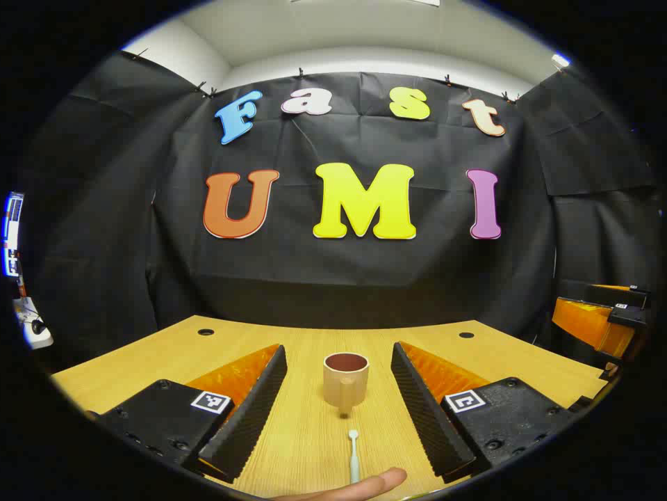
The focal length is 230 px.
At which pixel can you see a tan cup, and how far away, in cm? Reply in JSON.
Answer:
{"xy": [345, 378], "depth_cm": 27.0}

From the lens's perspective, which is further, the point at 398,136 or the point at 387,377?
the point at 398,136

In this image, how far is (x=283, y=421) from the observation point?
237 mm

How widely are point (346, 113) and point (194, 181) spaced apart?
67.3cm

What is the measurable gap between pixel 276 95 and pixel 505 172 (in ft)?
3.513

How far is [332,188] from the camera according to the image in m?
0.713

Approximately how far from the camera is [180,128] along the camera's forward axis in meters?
0.710

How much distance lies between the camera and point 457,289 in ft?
2.197

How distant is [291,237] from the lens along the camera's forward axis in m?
0.696

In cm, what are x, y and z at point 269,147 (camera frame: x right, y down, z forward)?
(-24.7, -44.5, 73.6)

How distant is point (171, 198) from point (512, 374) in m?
1.217

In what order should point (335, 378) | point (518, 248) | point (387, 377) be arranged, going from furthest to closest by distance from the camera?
point (518, 248) > point (387, 377) > point (335, 378)

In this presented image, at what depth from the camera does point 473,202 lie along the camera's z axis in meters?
0.679

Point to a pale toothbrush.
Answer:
(353,458)

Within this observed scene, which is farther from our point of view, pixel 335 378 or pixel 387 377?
pixel 387 377

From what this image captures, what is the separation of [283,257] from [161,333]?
0.486m

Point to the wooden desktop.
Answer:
(310, 431)

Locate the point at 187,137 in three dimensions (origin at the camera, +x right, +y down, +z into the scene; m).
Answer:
(-0.657, -0.579, 0.711)

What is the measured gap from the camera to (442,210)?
0.688 metres

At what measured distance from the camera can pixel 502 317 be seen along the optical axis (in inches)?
25.65
